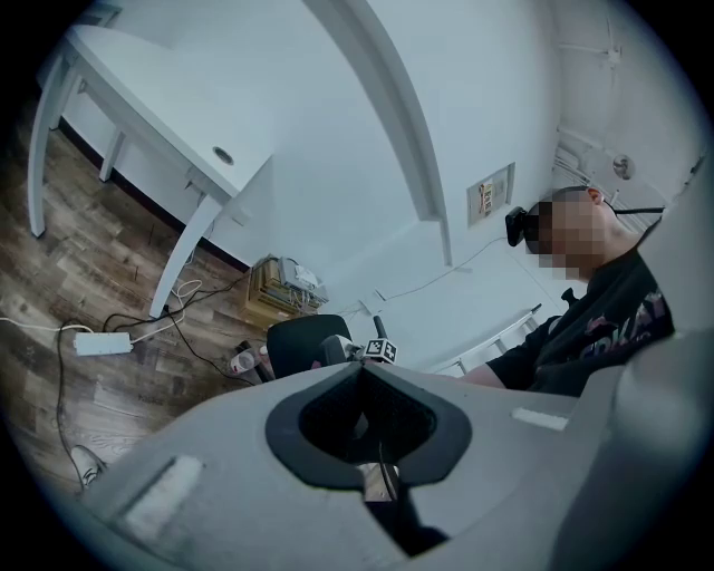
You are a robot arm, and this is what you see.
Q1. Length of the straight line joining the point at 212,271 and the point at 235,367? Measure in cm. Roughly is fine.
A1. Close to 61 cm.

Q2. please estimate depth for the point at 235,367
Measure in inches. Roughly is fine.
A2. The camera is 26 in from the point at 235,367.

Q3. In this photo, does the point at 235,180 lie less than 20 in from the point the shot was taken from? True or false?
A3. True.

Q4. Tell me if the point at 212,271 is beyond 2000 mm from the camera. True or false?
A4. False.

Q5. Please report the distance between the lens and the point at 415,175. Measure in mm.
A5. The camera is 961 mm from the point at 415,175.

